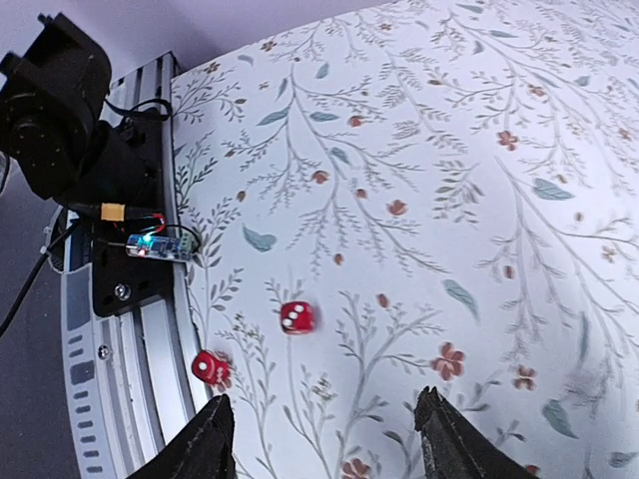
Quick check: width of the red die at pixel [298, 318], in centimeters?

roughly 1.9 centimetres

